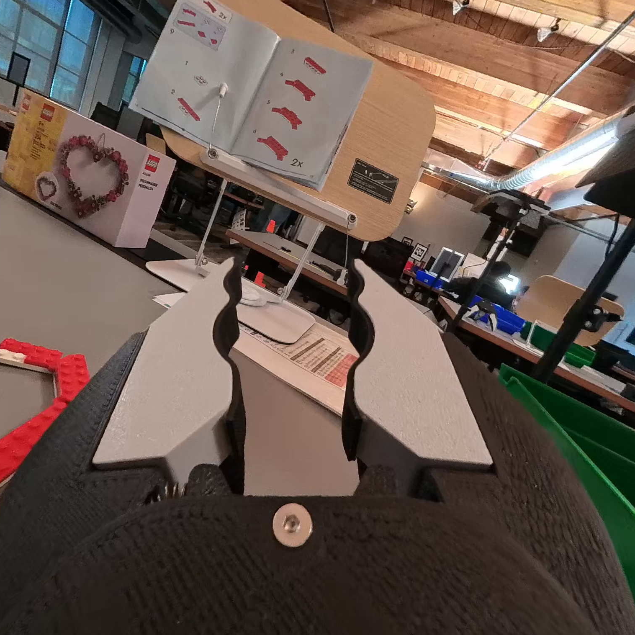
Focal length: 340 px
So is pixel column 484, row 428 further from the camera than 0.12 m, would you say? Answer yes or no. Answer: No.
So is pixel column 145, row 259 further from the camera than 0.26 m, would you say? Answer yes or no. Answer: Yes.
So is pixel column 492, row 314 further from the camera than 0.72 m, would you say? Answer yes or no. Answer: Yes.
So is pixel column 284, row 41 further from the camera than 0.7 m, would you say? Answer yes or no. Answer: No.
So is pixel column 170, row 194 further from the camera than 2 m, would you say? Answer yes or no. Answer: Yes.
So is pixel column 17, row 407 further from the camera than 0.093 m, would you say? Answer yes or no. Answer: Yes.
